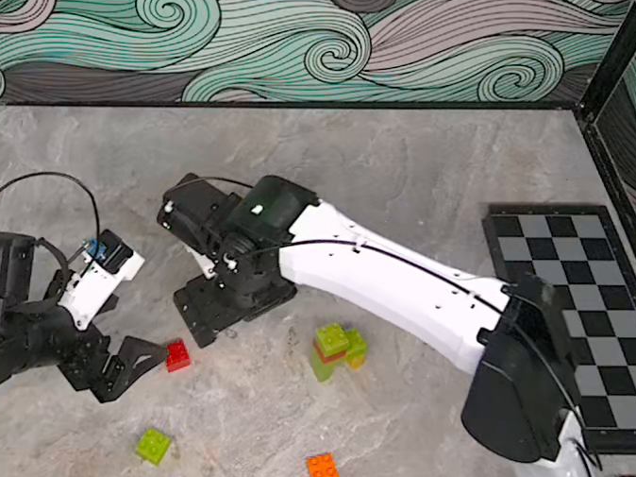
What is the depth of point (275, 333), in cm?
95.3
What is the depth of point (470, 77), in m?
1.237
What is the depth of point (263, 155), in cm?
116.6
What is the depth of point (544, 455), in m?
0.512
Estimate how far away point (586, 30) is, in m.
1.166
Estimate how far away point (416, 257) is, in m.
0.552
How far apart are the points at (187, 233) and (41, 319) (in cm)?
16.0
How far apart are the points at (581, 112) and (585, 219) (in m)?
0.308
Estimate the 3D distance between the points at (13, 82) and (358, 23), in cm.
62.0
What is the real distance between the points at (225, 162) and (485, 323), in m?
0.681
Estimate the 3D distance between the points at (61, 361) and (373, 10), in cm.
75.9
